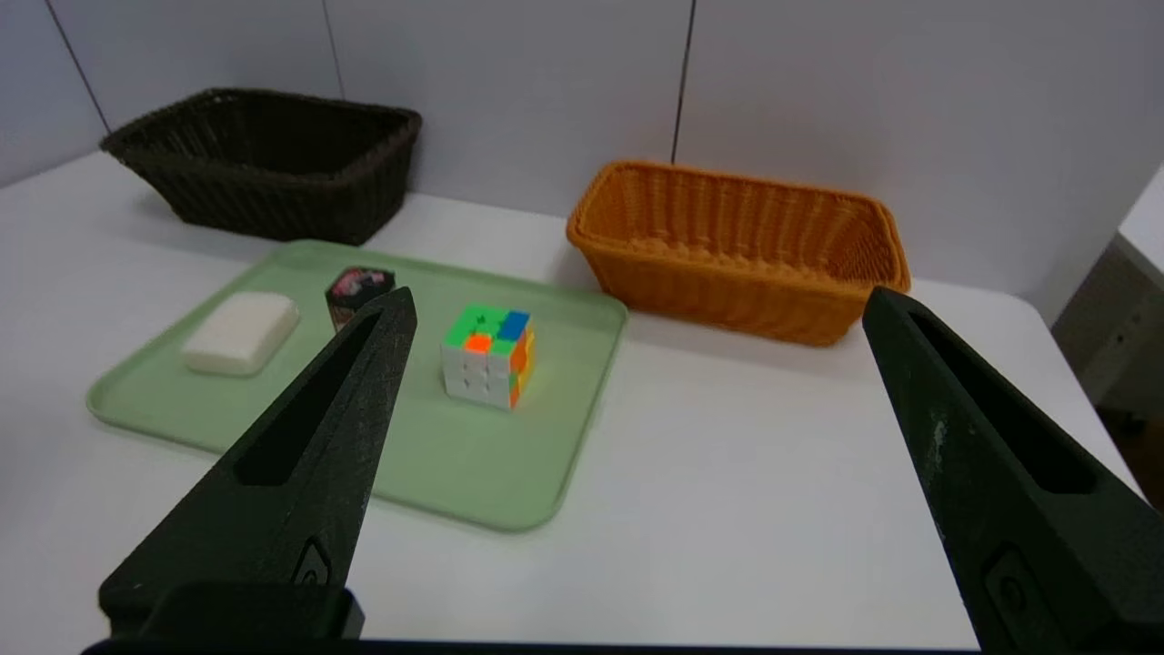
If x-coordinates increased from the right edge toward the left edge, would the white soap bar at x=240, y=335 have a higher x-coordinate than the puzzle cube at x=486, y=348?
Yes.
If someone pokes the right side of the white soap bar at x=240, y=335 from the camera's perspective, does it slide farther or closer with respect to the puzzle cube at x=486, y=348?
Farther.
